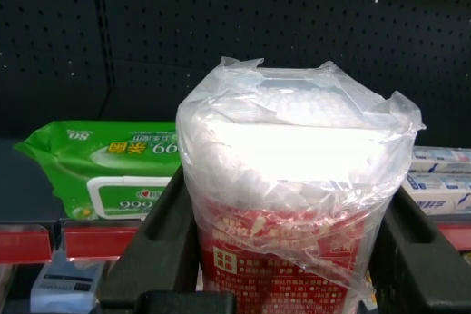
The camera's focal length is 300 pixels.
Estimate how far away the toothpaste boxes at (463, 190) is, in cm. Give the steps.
True size ≈ 6.2 cm
Edge pixels: (463, 173), (463, 213)
Apparent size = 213 − 173 = 40 px
Distance from the camera = focal length × true size ÷ apparent size = 300 × 6.2 ÷ 40 = 46.5 cm
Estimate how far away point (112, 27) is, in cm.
45.2
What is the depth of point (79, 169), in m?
0.247
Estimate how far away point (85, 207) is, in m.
0.283
